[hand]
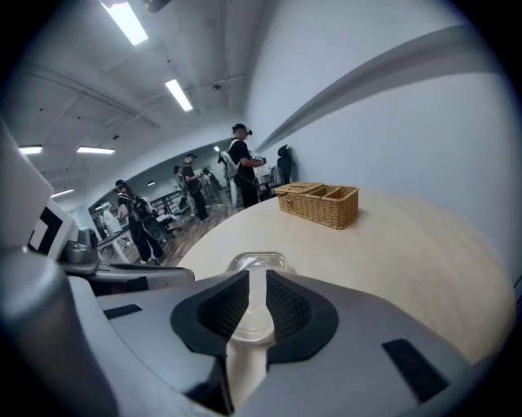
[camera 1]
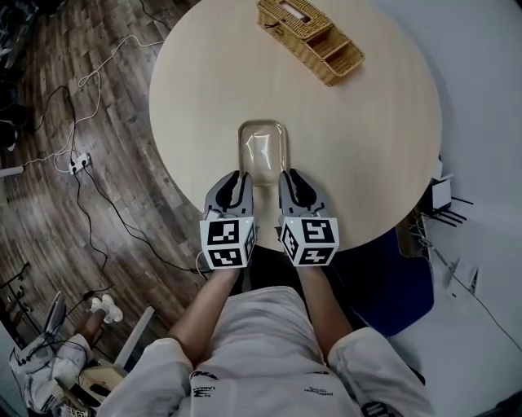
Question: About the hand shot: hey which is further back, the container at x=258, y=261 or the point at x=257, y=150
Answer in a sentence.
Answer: In terms of distance to the camera, between the container at x=258, y=261 and the point at x=257, y=150 the larger belongs to the point at x=257, y=150.

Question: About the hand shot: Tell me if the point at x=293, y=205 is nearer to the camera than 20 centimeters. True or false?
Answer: false

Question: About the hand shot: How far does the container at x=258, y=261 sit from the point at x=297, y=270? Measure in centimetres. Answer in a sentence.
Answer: The container at x=258, y=261 lies at a distance from the point at x=297, y=270 of about 8.3 centimeters.

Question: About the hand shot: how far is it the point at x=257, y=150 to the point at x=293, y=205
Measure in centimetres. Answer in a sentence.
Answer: Measured in 3D, the distance from the point at x=257, y=150 to the point at x=293, y=205 is 346.3 centimeters.

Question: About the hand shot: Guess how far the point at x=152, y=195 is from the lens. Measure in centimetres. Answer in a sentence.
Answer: The point at x=152, y=195 is at a depth of 439.5 centimeters.

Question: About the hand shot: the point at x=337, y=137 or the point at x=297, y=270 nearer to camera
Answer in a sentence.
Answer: Of the point at x=337, y=137 and the point at x=297, y=270, the camera is closer to the point at x=297, y=270.

